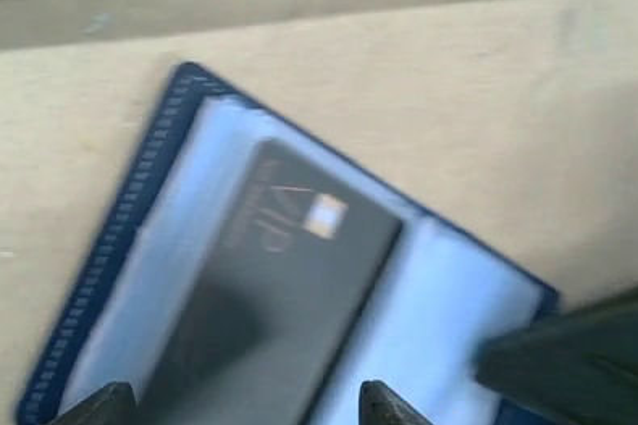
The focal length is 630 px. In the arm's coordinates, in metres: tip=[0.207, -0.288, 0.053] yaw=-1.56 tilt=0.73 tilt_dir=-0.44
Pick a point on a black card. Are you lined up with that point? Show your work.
Black card: at (301, 248)
Where the gripper would land if lowered straight down: (214, 365)
Gap right in the picture ~ 0.024 m
Gap up in the picture ~ 0.031 m
Picture right, in the arm's axes = (cos(yaw), sin(yaw)) = (cos(-1.56), sin(-1.56)) = (0.011, -1.000)
Picture up, in the arm's axes = (-sin(yaw), cos(yaw)) = (1.000, 0.011)
Move = gap right * picture right + gap up * picture up = 0.024 * (0.011, -1.000) + 0.031 * (1.000, 0.011) = (0.031, -0.024) m
New position = tip + move = (0.207, -0.288) + (0.031, -0.024) = (0.238, -0.312) m
Length of the move = sqrt(0.031**2 + (-0.024)**2) = 0.039 m
Lined up (within 0.02 m)? 0.039 >= 0.02, so no
